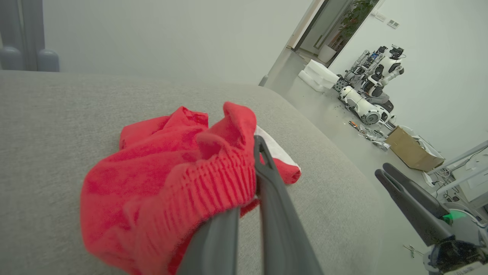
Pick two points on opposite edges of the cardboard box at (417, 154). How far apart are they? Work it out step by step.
Actual size ~ 67.6 cm
Endpoints: (392, 130), (433, 169)
Size in pixels = sqrt((433 - 392)**2 + (169 - 130)**2) = 57 px
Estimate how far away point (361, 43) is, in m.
3.345
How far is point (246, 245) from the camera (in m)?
0.192
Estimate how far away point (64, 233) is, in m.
0.129
